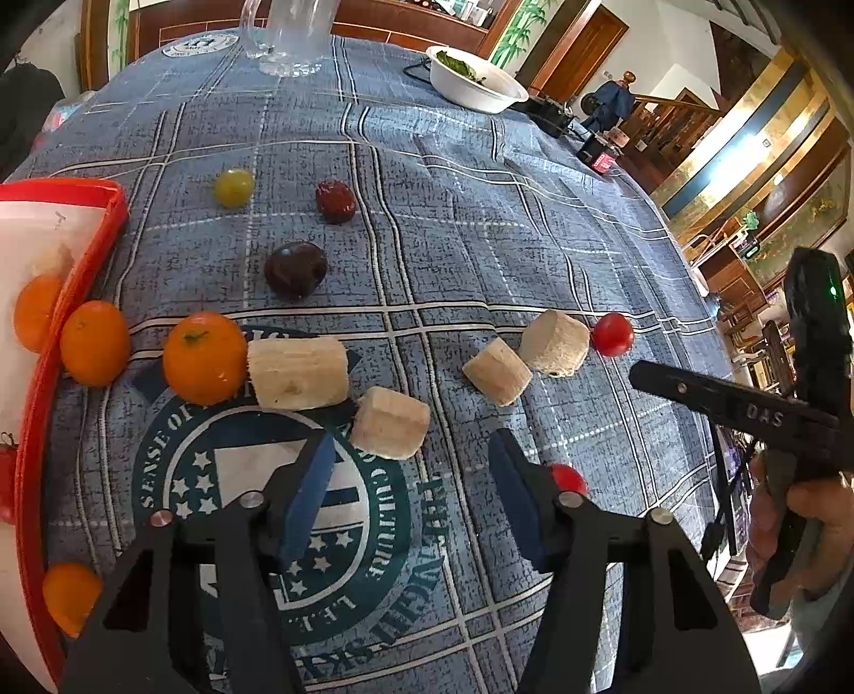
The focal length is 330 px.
### Would choosing the orange seen at (204, 355) be an error if the request was for whichever of the orange seen at (204, 355) and the small tomato seen at (568, 478) is further left in the image?
1: no
2: yes
1: no

### Would the small tomato seen at (568, 478) be left of centre in a horizontally flipped copy of this image?
1: yes
2: no
1: yes

### Would the camera flash's light be weaker by the time it reached the orange seen at (204, 355) than at the red date?
1: no
2: yes
1: no

### To tow the green grape seen at (235, 188) toward the nearer side edge of the picture, do you pull it left?
1: no
2: yes
2: yes

### Asked which side of the orange seen at (204, 355) the banana chunk is on, which answer would be a lie, left or right?
1: right
2: left
2: left

### If the green grape seen at (235, 188) were moved halfway toward the banana chunk, would it then be right of the banana chunk in the camera's view?
1: no
2: yes
1: no

